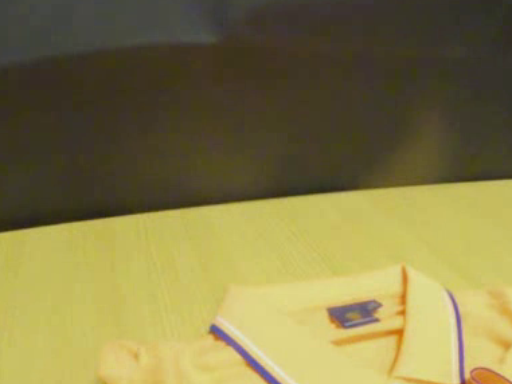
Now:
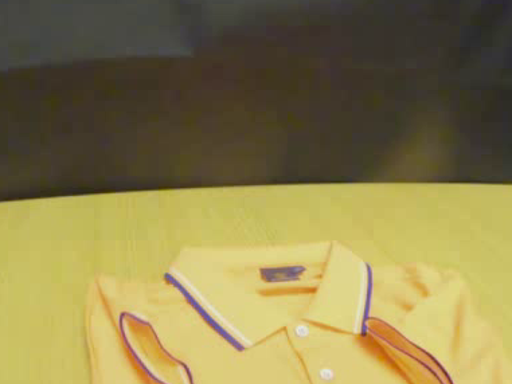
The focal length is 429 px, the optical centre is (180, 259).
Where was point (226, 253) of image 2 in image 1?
[282, 291]
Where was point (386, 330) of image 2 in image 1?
[495, 381]
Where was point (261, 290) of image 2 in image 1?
[335, 340]
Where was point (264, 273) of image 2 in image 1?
[332, 314]
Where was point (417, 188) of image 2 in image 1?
[466, 190]
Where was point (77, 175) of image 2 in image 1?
[81, 195]
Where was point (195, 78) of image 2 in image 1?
[220, 71]
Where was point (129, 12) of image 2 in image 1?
out of view
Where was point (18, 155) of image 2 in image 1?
[8, 174]
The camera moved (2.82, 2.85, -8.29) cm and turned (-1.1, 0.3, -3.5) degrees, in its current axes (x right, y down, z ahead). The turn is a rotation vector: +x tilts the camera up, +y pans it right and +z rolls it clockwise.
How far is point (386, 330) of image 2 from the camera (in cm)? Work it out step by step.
In image 1: (495, 381)
Lens distortion: too large to triangulate
Depth by eye: about 26.7 cm
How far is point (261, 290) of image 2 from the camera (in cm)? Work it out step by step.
In image 1: (335, 340)
Lens distortion: too large to triangulate
Depth by eye: about 32.8 cm
